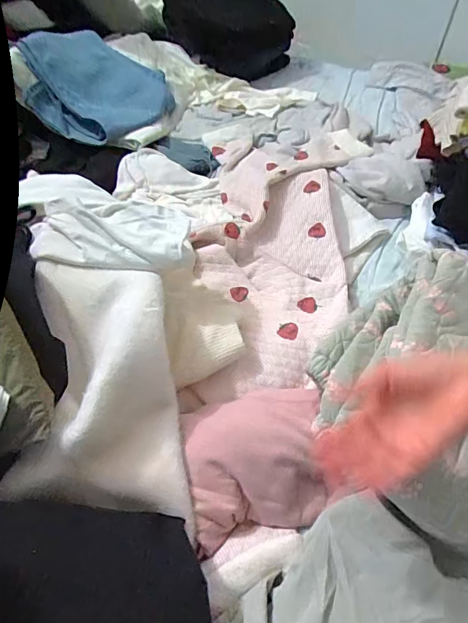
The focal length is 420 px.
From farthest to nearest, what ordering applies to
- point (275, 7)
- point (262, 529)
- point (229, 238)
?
point (275, 7) → point (229, 238) → point (262, 529)

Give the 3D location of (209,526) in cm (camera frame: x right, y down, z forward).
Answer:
(-2.9, 25.2, 49.6)

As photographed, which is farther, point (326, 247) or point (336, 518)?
point (326, 247)

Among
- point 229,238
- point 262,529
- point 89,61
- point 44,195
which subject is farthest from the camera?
point 89,61

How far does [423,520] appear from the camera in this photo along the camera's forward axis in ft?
1.467

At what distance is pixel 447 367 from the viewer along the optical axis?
34.8 centimetres

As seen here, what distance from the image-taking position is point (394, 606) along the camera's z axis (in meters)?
0.421

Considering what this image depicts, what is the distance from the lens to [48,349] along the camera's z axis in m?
0.494

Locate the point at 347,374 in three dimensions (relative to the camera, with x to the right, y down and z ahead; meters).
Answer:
(0.143, 0.079, 0.533)

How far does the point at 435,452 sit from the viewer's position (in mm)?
352

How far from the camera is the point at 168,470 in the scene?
19.34 inches

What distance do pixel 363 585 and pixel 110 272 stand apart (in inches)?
18.15

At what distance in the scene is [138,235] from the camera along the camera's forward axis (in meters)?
0.576

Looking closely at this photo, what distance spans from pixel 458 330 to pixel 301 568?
0.326 m

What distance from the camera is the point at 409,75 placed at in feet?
3.474

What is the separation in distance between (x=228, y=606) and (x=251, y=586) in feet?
0.104

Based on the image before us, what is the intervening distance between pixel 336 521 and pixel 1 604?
0.332 metres

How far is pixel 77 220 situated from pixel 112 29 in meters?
0.712

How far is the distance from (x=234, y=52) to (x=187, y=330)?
2.775 feet

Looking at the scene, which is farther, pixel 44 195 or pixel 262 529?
pixel 44 195

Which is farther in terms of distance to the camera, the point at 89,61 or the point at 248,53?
the point at 248,53

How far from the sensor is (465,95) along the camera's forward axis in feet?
2.365

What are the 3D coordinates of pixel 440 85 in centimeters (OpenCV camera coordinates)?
(49.9, -54.8, 102.9)
